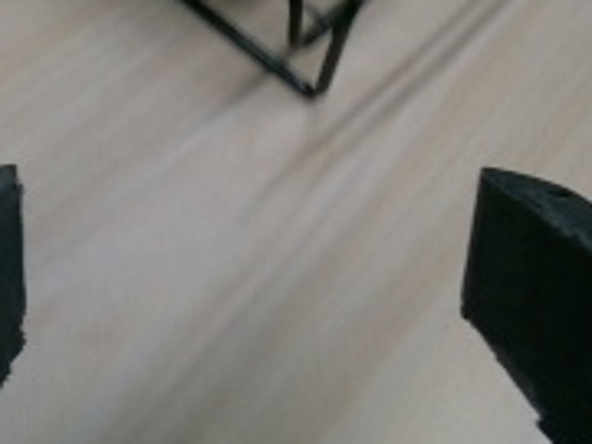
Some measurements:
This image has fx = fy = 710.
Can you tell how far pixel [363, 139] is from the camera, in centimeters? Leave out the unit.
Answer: 21.2
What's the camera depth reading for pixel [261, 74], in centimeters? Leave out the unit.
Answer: 21.6
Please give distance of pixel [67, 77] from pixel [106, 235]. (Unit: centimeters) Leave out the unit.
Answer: 5.3
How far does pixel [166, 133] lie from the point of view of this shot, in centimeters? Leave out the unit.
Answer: 19.9
